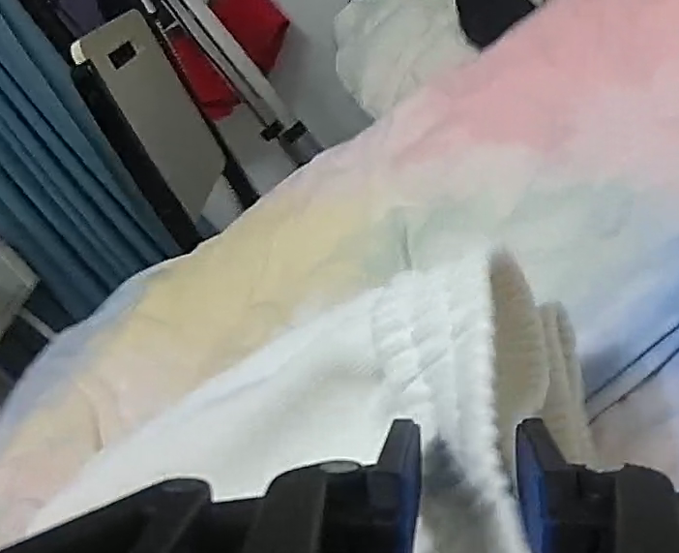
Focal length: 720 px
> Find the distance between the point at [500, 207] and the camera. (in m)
0.435 m
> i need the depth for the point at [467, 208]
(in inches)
18.0 in
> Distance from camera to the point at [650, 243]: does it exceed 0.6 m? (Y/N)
N
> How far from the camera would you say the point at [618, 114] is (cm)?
42.5 cm
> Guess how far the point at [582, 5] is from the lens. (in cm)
51.5 cm
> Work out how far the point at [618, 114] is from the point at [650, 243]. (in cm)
13.5 cm
